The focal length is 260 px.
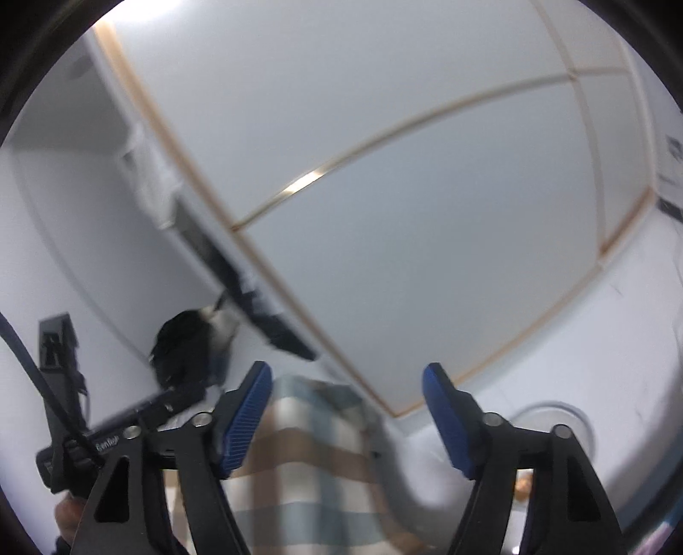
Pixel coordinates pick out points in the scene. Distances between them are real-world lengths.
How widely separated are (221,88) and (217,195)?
0.151 meters

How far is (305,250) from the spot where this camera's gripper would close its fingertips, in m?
0.261

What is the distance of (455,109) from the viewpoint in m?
0.291

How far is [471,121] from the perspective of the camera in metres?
0.302

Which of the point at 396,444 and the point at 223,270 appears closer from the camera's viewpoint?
the point at 223,270

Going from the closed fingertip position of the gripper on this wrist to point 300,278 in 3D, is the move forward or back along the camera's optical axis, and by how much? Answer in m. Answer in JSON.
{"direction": "forward", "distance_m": 0.252}

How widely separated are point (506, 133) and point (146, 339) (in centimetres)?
202.7

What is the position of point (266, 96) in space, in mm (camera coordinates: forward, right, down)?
(248, -104, -251)

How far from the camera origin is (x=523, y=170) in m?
0.356

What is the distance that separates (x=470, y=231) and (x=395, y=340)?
23.7 cm

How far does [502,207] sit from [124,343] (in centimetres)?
189.0

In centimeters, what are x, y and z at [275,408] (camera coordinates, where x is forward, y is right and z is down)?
(42.2, -13.0, 19.9)

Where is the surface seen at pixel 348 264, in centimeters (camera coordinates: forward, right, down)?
(38.6, -0.1, -4.6)

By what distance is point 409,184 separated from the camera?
1.118 feet

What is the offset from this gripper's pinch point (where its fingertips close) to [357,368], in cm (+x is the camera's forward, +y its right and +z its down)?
(36.8, 1.6, 10.4)

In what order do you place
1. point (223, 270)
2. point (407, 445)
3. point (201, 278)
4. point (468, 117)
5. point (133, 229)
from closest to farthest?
1. point (468, 117)
2. point (223, 270)
3. point (407, 445)
4. point (133, 229)
5. point (201, 278)

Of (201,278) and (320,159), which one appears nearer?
(320,159)

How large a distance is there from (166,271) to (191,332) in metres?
1.025

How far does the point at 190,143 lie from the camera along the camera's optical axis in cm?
25.5

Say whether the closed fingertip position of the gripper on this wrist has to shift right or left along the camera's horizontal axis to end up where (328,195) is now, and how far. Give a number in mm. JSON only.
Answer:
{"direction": "left", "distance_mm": 28}

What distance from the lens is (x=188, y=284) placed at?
7.205 feet

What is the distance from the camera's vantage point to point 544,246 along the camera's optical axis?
451 millimetres

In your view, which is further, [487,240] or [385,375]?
[385,375]

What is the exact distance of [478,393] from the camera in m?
0.649

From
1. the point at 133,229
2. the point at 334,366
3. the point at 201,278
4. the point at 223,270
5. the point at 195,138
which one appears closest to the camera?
the point at 195,138

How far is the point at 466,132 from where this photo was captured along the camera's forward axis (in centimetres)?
31.1

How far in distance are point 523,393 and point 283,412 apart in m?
0.612
